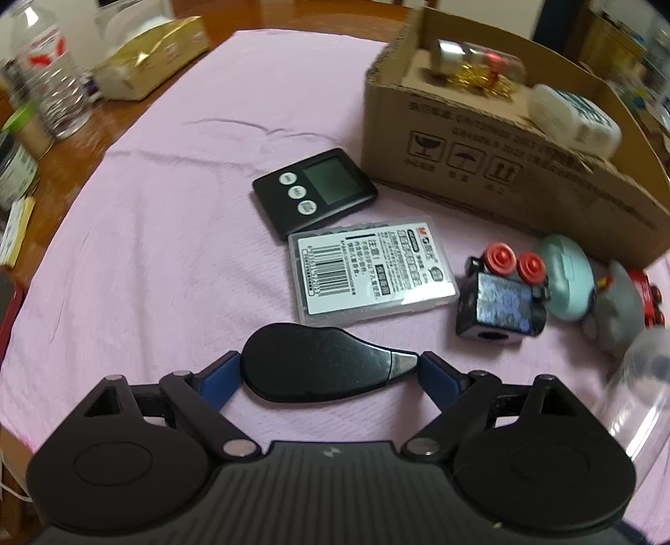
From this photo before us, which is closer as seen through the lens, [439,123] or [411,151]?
[439,123]

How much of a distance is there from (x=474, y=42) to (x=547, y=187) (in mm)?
251

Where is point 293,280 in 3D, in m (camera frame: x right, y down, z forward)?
(-0.021, -0.001, 0.171)

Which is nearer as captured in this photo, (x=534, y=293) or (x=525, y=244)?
(x=534, y=293)

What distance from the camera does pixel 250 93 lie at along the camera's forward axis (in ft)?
0.837

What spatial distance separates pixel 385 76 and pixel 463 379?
0.179 meters

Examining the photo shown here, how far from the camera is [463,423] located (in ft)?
0.218

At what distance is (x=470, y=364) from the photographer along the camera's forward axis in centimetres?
15.8

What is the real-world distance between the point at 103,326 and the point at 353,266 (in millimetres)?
165

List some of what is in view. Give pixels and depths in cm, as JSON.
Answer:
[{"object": "flat black teardrop-shaped plastic case", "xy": [323, 366], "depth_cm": 14.6}]

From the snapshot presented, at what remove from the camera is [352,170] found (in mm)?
201

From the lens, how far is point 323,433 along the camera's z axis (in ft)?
0.471

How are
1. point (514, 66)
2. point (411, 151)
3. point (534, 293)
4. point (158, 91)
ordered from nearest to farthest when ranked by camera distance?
point (534, 293) → point (411, 151) → point (514, 66) → point (158, 91)

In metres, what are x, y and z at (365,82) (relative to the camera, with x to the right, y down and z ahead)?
(0.018, -0.105, 0.140)

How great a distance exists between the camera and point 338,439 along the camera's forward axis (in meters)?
0.143

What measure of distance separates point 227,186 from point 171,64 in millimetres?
242

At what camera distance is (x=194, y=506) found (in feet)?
0.131

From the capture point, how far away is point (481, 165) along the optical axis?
160mm
